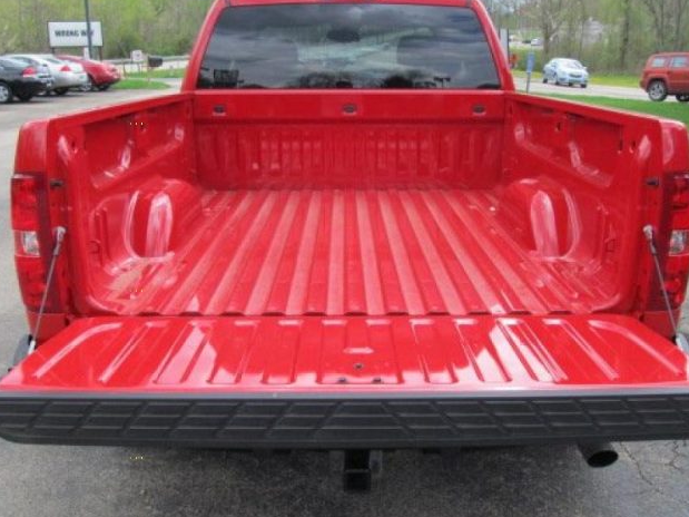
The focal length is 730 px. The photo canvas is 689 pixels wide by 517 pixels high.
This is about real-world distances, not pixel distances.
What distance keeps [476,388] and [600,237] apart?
1.17m

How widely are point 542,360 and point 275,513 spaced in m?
1.40

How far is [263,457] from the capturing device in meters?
3.51

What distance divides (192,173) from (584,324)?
2730mm

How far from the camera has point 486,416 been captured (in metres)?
2.09

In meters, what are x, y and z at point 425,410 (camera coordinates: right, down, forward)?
(0.23, 0.43, 2.08)

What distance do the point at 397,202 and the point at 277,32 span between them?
1331 millimetres

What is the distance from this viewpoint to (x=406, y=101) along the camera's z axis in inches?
178

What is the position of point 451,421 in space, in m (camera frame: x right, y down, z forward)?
(0.31, 0.47, 2.10)

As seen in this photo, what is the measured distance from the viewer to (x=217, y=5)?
4707mm

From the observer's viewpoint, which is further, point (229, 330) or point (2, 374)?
point (2, 374)

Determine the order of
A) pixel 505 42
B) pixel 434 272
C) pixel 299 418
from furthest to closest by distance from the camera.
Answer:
pixel 505 42, pixel 434 272, pixel 299 418

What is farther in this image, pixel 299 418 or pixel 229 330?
pixel 229 330

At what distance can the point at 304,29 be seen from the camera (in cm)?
456

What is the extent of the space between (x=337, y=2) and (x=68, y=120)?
8.02ft

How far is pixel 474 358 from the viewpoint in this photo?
236cm

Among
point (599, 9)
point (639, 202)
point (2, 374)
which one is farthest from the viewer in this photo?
point (599, 9)

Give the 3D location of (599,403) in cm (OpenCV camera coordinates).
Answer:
(73, 42, 209)

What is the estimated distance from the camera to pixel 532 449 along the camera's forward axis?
355 centimetres

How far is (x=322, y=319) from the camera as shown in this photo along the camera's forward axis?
9.00 ft

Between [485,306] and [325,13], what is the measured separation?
2.55 meters

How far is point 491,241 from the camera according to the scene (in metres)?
3.63

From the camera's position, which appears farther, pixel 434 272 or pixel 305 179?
pixel 305 179
